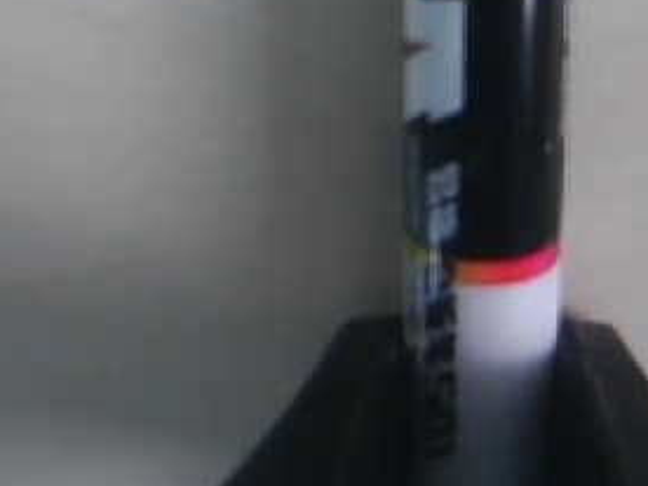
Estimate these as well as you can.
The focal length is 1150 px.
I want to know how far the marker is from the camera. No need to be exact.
Looks like 4 in.

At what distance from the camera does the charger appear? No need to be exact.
I can't find the charger in this picture.

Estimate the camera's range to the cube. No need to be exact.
I can't spot any cube.

